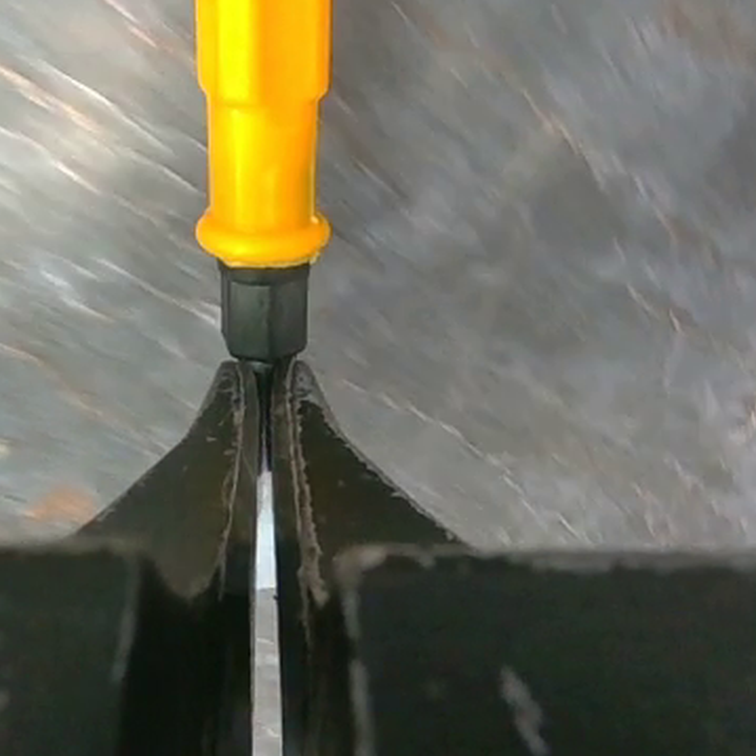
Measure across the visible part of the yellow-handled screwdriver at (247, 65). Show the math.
True span ≈ 1.7 cm
Endpoints: (199, 65), (329, 65)
Span in the image = 329 - 199 = 130 px
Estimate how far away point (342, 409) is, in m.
0.177
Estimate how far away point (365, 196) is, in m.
0.159
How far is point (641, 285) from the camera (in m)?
0.166
